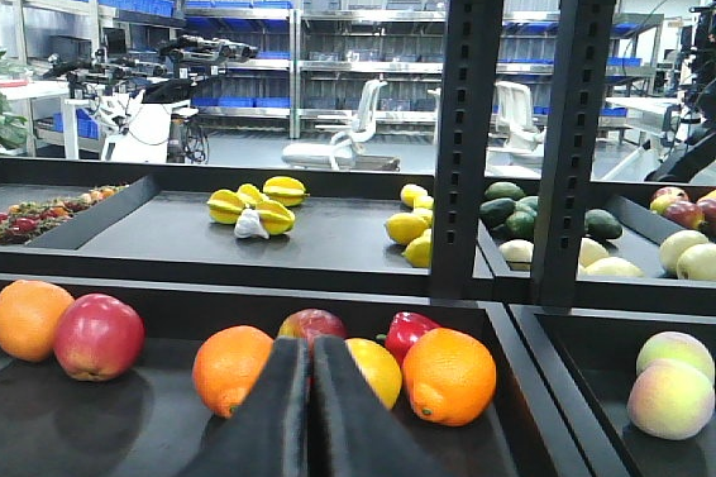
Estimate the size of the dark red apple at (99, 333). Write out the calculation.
Physical span ≈ 9.4 cm
Edges: (99, 294), (99, 380)
Apparent span = 380 − 294 = 86 px
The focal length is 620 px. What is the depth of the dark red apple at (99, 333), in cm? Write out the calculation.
Depth = focal length × physical span ÷ apparent span = 620 × 9.4 ÷ 86 = 67.8 cm
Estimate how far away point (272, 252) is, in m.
1.148
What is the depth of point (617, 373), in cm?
73.9
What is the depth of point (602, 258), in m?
0.961
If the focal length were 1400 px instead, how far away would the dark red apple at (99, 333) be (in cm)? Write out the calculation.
Depth = focal length × physical span ÷ apparent span = 1400 × 9.4 ÷ 86 = 153.0 cm
